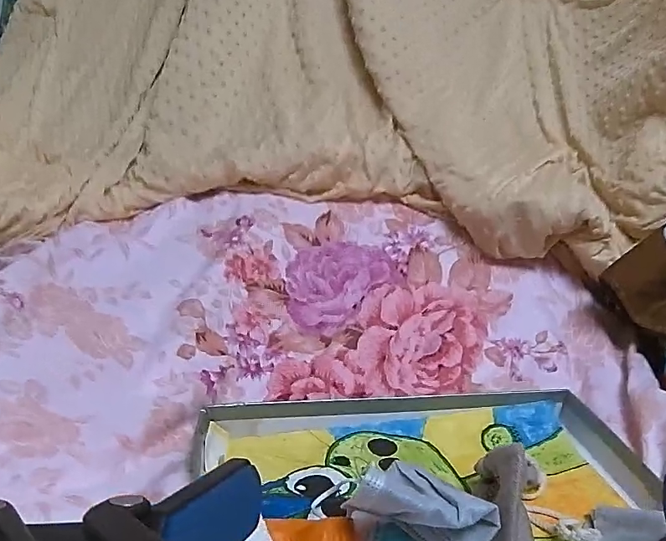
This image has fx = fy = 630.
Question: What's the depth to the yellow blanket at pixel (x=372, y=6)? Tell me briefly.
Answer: 85.3 cm.

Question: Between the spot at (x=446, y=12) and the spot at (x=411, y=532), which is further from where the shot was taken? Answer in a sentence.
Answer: It's the spot at (x=446, y=12).

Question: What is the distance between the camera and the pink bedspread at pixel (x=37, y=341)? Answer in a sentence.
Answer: It's roughly 48.9 cm from the lens.

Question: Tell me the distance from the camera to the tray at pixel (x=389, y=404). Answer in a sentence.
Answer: The tray at pixel (x=389, y=404) sits about 54.4 cm away.

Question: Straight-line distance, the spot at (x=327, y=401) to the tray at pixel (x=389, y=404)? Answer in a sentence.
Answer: My estimate is 5.5 cm.

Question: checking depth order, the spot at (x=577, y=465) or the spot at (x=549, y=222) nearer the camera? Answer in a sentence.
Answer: I'd say the spot at (x=577, y=465).

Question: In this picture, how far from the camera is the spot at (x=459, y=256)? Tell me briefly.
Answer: Depth: 71.4 cm.

